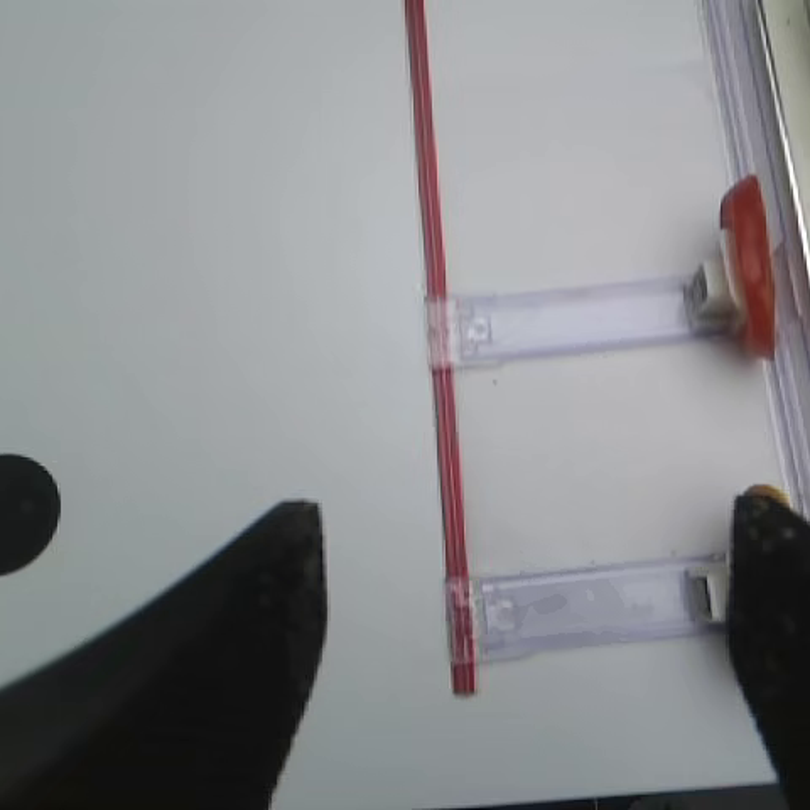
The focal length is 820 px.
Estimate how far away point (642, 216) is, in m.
0.432
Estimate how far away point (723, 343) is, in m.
0.415
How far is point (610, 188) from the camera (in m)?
0.437
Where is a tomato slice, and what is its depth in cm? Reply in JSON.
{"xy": [743, 215], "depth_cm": 36.5}
